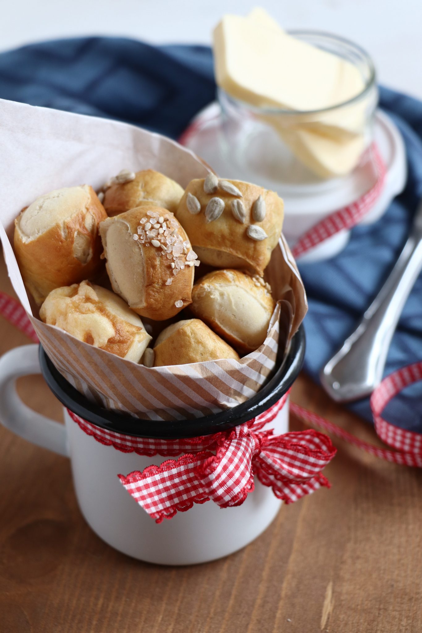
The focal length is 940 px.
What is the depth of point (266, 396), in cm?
30.4
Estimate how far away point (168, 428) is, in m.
0.296
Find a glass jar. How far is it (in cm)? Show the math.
Location: (302, 132)
Opposite edges: (232, 172), (376, 88)
Apparent size = √((376 − 232)² + (172 − 88)²) = 167 px
Actual size ≈ 7.9 cm
Distance from the camera = focal length × actual size / apparent size = 940 × 7.9 / 167 = 44.5 cm
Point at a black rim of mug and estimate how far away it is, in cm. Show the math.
Location: (178, 426)
Opposite edges: (64, 405), (288, 390)
Apparent size = √((288 − 64)² + (405 − 390)²) = 225 px
Actual size ≈ 7.2 cm
Distance from the camera = focal length × actual size / apparent size = 940 × 7.2 / 225 = 30.1 cm
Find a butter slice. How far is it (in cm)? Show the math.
Location: (293, 88)
Opposite edges: (223, 19), (359, 155)
Apparent size = √((359 − 223)² + (155 − 19)²) = 192 px
Actual size ≈ 9.0 cm
Distance from the camera = focal length × actual size / apparent size = 940 × 9.0 / 192 = 44.1 cm
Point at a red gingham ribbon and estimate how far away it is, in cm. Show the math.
Location: (223, 465)
Opposite edges: (120, 475), (334, 454)
Apparent size = √((334 − 120)² + (475 − 454)²) = 215 px
Actual size ≈ 7.0 cm
Distance from the camera = focal length × actual size / apparent size = 940 × 7.0 / 215 = 30.6 cm
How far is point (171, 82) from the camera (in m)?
0.527
